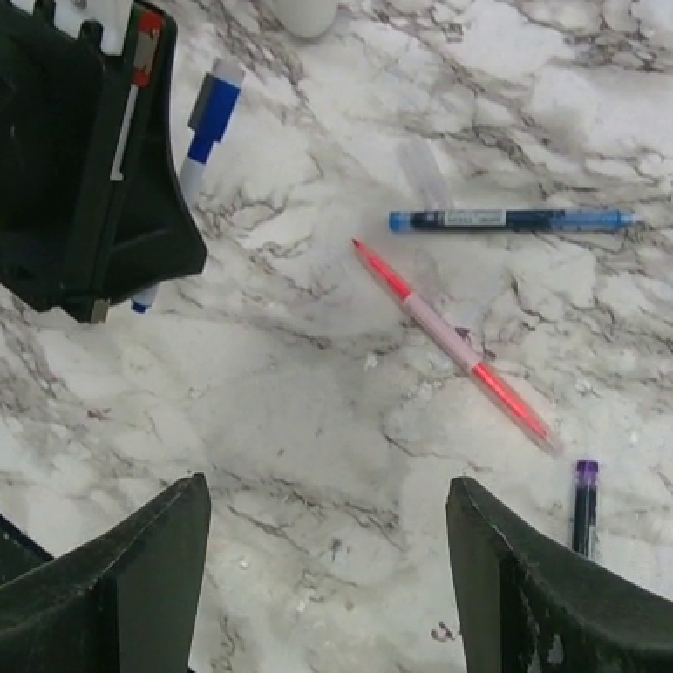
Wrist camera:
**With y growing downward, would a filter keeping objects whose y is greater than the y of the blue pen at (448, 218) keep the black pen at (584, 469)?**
Yes

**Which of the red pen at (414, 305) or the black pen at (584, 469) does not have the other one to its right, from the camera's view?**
The black pen

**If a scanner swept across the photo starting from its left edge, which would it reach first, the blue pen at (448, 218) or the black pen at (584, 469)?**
The blue pen

